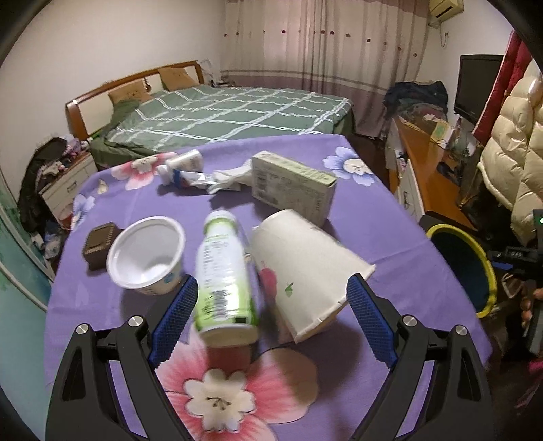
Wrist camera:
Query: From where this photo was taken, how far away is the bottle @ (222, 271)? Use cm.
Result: 17.0
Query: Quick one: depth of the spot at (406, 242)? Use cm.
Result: 26.1
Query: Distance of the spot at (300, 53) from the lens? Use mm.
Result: 2169
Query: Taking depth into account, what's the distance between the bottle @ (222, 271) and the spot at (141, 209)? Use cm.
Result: 23.6
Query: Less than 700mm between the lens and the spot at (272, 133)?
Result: No.
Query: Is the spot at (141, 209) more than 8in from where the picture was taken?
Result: Yes.
